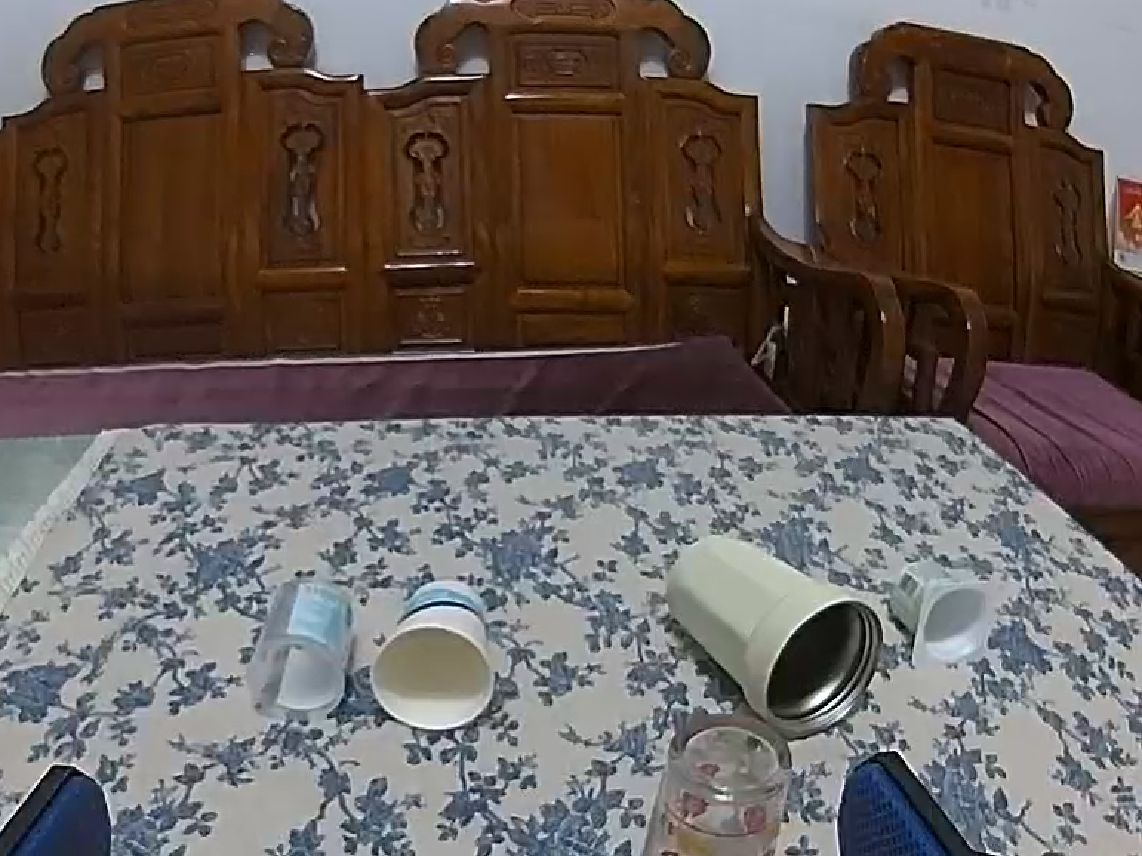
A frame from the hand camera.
If you flipped this picture across its horizontal axis, on which side of the white paper cup near column 431, row 655 would the cream steel-lined tumbler near column 772, row 625 be: left or right?
Right.
If you had to point to where the cream steel-lined tumbler near column 772, row 625 is, would you point left or right of centre?
Right.
Making a two-panel strip of the small pale cup near column 942, row 615 and the white paper cup near column 431, row 655 arranged as they are in the photo, which panel goes on the right, the white paper cup near column 431, row 655 or the small pale cup near column 942, row 615?
The small pale cup.
